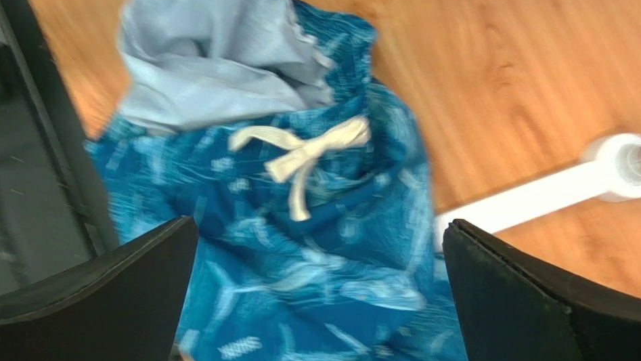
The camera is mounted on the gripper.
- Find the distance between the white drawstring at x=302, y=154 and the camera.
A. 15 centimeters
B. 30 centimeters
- B
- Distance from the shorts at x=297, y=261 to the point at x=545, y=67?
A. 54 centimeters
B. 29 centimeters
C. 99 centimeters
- B
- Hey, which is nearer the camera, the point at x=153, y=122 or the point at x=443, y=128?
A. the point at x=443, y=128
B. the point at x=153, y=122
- B
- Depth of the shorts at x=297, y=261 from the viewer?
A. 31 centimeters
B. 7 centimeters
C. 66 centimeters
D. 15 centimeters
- A
